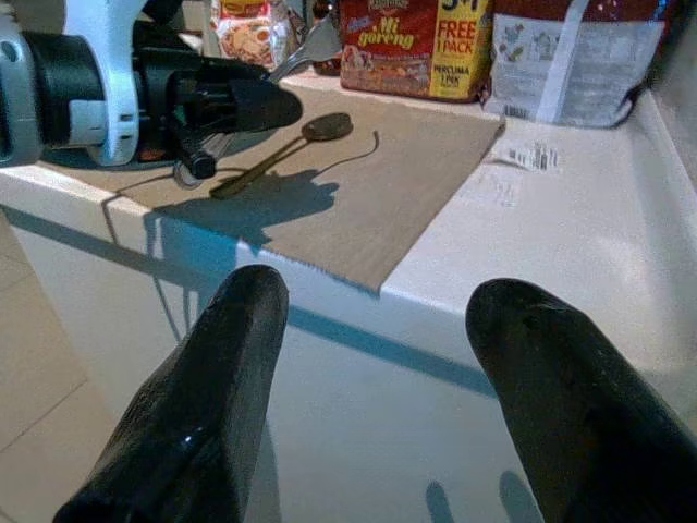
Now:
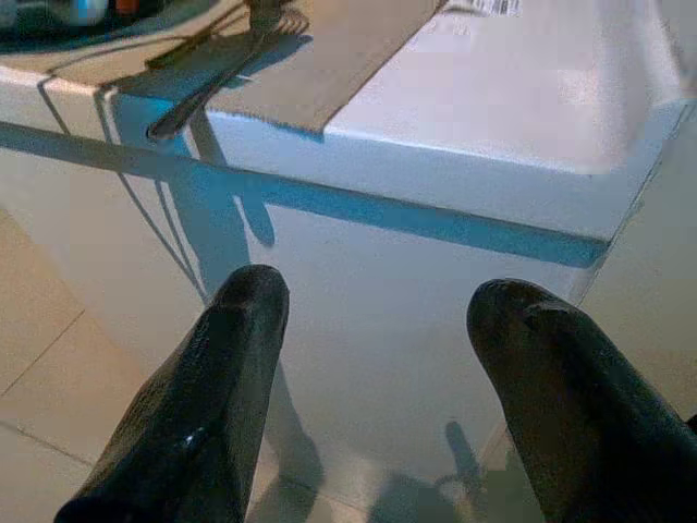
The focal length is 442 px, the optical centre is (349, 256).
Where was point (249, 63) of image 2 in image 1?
[303, 203]
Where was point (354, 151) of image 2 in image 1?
[409, 314]
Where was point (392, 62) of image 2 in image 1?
[442, 215]
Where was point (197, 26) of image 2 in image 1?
[256, 155]
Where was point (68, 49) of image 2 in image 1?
[136, 168]
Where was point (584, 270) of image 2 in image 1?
hidden
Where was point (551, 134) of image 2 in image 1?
[607, 320]
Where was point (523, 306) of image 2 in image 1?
on the gripper
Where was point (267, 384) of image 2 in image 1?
on the gripper
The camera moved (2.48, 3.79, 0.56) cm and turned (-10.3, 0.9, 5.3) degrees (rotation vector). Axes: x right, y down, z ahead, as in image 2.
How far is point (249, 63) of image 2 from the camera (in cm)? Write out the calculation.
Same point in image 1: (303, 203)
Lens distortion: small
Without the rotation = (303, 203) rotated by (10.3, -0.9, -5.3) degrees = (285, 125)
Shift in y = 125 − 63 = 62 px
Pixels from centre = 125 − 256 = -131 px
Depth = (focal length × move down − pixels from centre × move ahead) / shift = (442 × 3.79 − (-131) × 0.56) / 62 = (1675.18 − (-73.36)) / 62 = 1748.54 / 62 = 28.2 cm
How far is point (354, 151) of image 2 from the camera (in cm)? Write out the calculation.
Same point in image 1: (409, 314)
Lens distortion: small
Without the rotation = (409, 314) rotated by (10.3, -0.9, -5.3) degrees = (403, 229)
Shift in y = 229 − 151 = 78 px
Pixels from centre = 229 − 256 = -27 px
Depth = (focal length × move down − pixels from centre × move ahead) / shift = (442 × 3.79 − (-27) × 0.56) / 78 = (1675.18 − (-15.12)) / 78 = 1690.3 / 78 = 21.7 cm
